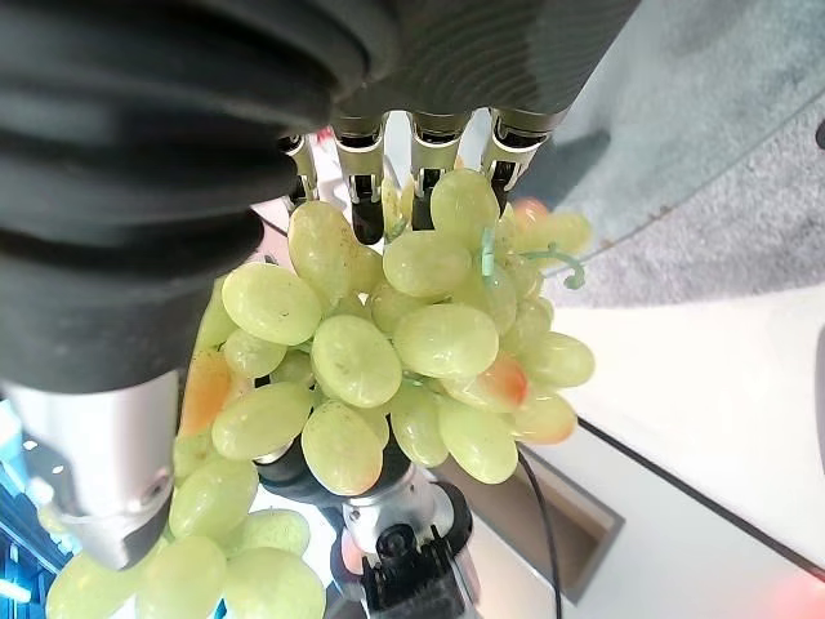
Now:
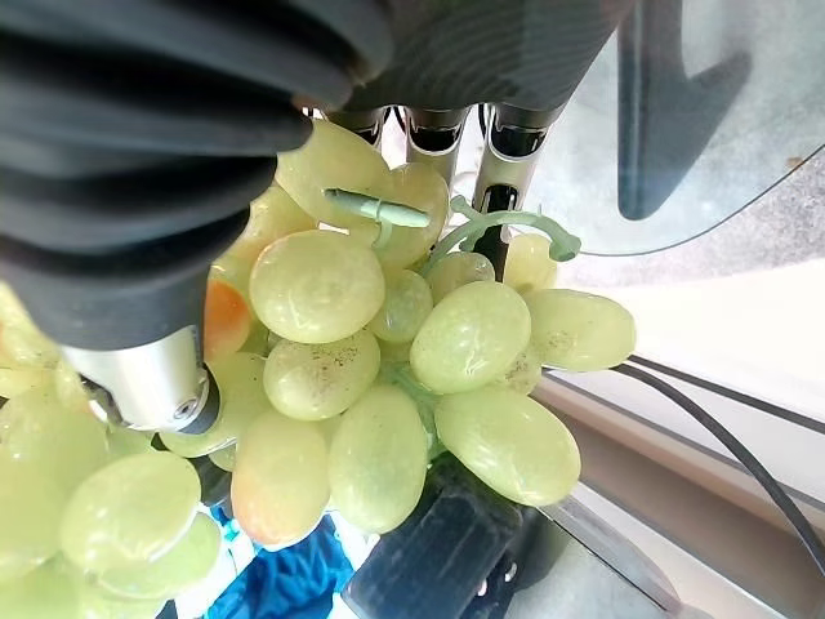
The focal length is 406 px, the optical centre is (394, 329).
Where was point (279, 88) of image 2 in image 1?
on the gripper
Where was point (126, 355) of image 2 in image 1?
on the gripper
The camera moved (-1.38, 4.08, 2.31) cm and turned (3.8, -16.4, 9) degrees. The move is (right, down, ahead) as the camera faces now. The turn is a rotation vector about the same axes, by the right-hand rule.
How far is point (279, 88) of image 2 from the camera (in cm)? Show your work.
Same point in image 1: it moves with the camera, so can't triangulate
Depth ~ 5.1 cm
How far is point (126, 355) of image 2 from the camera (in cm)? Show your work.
Same point in image 1: it moves with the camera, so can't triangulate
Depth ~ 6.1 cm
